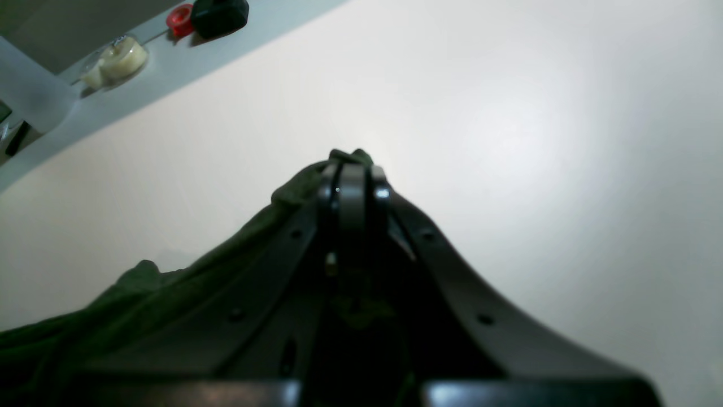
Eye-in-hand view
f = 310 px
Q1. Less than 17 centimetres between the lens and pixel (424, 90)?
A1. No.

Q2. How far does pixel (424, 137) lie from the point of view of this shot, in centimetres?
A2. About 25.3 centimetres.

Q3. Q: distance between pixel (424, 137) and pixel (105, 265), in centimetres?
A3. About 30.2 centimetres.

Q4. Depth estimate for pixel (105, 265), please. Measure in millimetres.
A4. About 274 millimetres.

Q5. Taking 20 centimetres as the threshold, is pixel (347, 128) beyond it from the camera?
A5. Yes.

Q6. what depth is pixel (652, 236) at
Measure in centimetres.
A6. About 17.9 centimetres.

